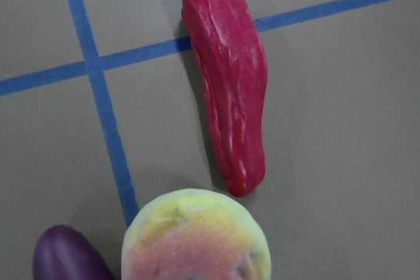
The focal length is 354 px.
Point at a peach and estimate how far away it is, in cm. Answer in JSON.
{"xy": [197, 244], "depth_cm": 15.7}
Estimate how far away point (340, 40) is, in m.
0.258
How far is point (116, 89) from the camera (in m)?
0.235
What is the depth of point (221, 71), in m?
0.211
